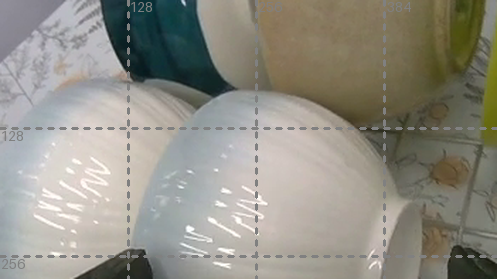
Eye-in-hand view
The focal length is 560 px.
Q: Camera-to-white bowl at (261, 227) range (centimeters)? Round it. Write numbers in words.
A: fifteen centimetres
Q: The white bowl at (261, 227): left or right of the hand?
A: left
